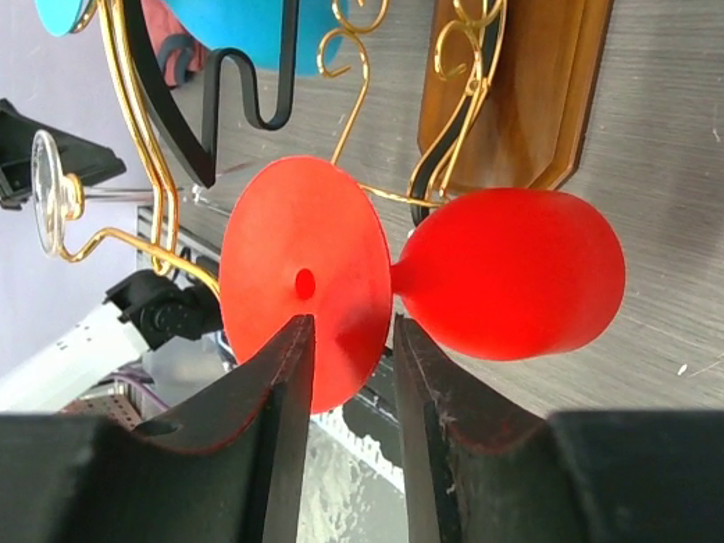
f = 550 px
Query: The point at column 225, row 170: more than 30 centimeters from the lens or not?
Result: yep
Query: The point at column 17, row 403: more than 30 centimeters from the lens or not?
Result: yep
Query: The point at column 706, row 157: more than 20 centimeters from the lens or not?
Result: yep
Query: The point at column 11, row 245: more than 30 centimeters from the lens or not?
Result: yep
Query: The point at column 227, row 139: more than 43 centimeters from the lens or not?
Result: yep
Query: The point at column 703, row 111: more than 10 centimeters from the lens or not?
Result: yep
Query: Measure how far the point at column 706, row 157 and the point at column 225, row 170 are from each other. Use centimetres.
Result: 53.3 centimeters
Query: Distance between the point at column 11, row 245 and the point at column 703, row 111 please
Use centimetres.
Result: 85.6 centimeters
